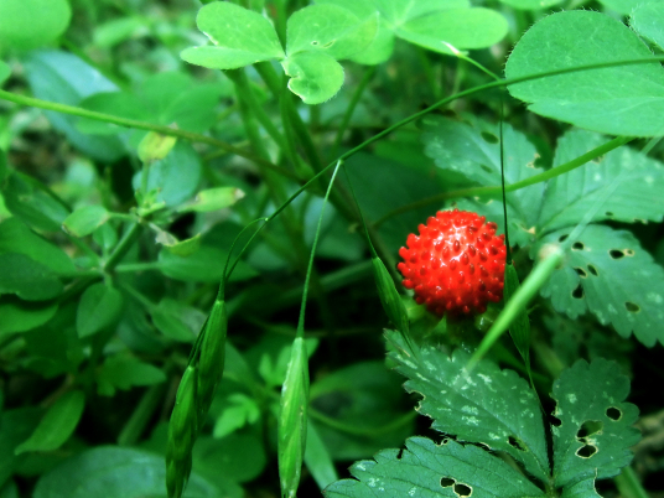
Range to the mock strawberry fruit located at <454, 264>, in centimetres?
9.9 cm
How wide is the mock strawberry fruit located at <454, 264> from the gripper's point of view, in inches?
0.5 in
